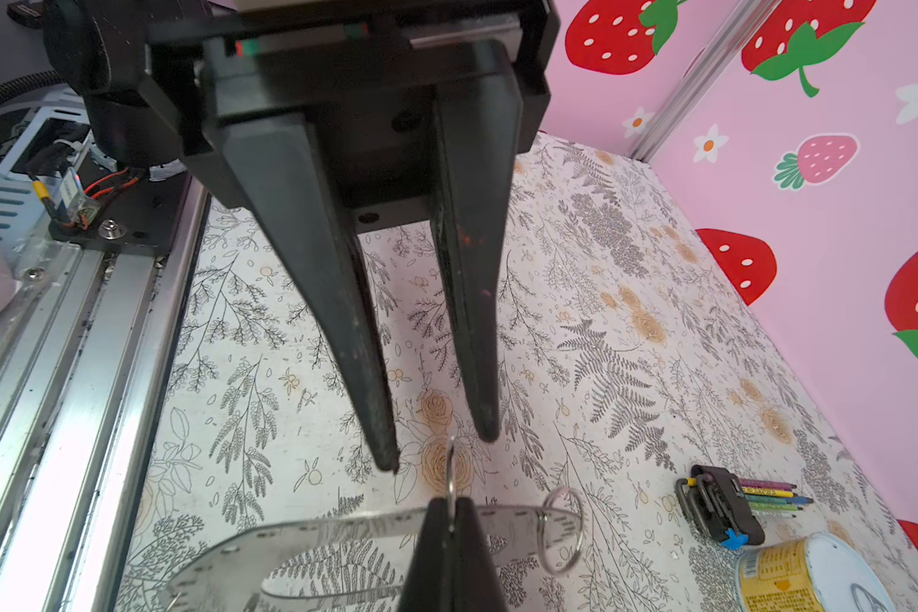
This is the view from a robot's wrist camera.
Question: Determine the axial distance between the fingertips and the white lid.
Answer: around 10cm

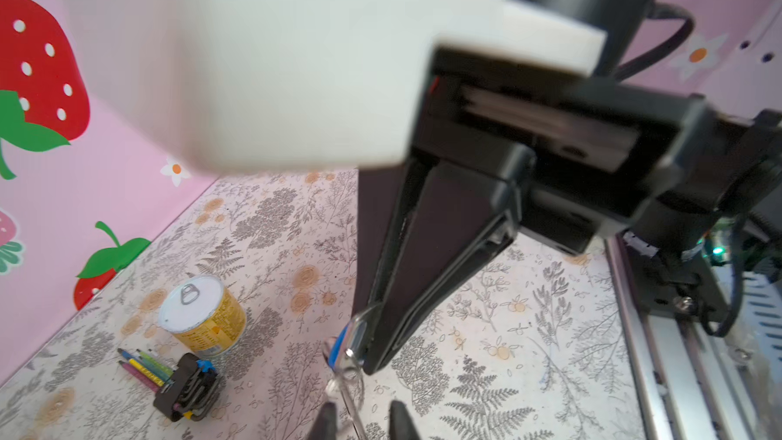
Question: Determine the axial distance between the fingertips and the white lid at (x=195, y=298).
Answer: around 22cm

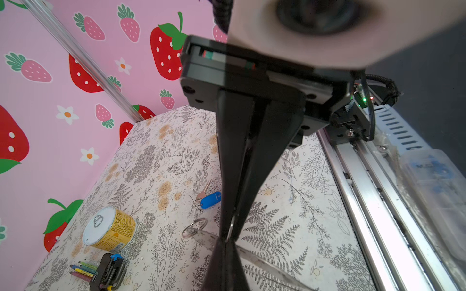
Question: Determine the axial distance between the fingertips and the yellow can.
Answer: around 16cm

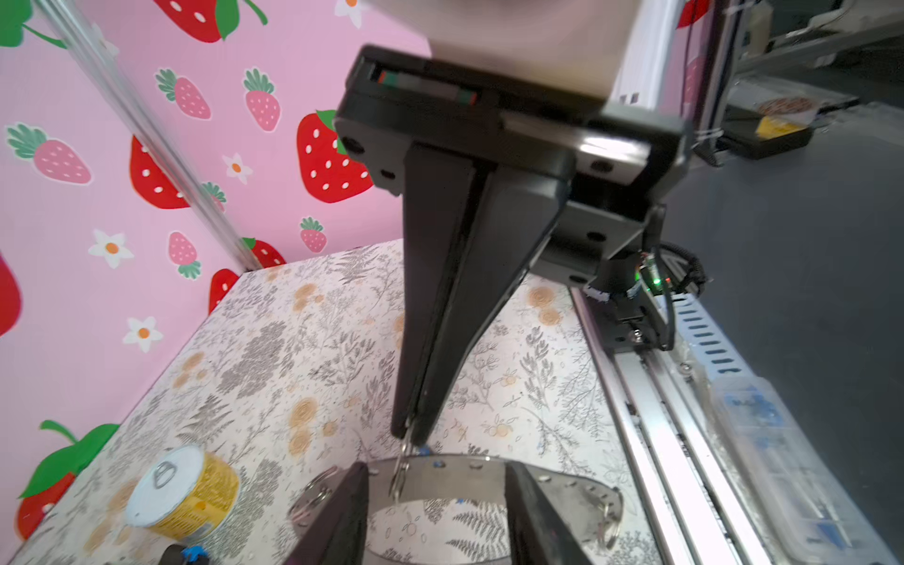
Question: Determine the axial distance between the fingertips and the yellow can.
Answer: around 13cm

